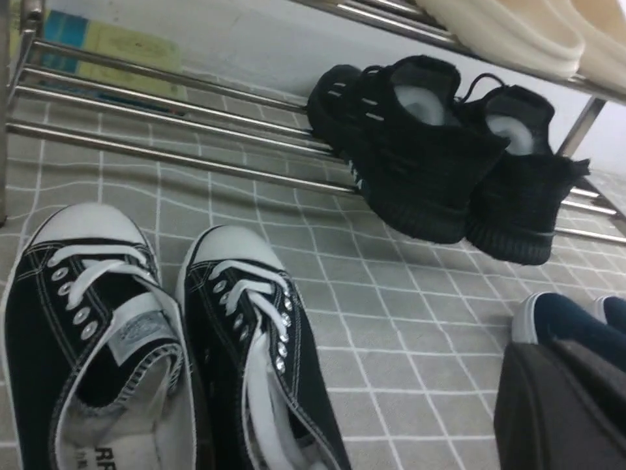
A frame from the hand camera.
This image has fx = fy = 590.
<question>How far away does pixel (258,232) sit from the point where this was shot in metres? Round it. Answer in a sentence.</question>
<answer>From the viewpoint of this photo, pixel (258,232) is 0.55 m away.</answer>
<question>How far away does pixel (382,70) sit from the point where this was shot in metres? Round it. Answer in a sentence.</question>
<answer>From the viewpoint of this photo, pixel (382,70) is 0.54 m away.</answer>
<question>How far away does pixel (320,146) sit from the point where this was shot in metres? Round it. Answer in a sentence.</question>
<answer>From the viewpoint of this photo, pixel (320,146) is 0.65 m away.</answer>
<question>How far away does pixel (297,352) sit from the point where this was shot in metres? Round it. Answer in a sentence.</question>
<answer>From the viewpoint of this photo, pixel (297,352) is 0.36 m away.</answer>
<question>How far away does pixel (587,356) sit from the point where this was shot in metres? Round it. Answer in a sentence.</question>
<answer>From the viewpoint of this photo, pixel (587,356) is 0.11 m away.</answer>
